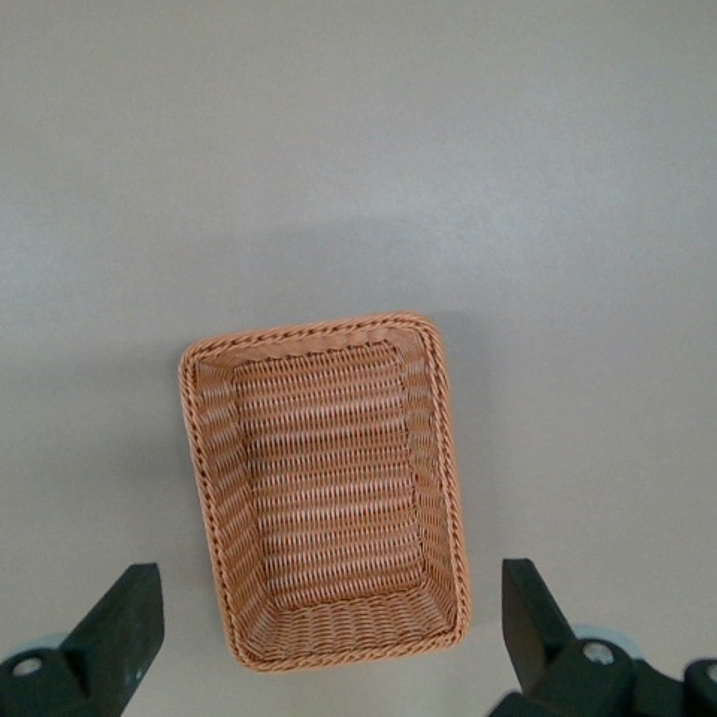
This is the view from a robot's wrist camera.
The distance from the gripper fingertips to the basket at [212, 493] is what? (in centimetres) Answer in JSON.

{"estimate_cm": 40.2}

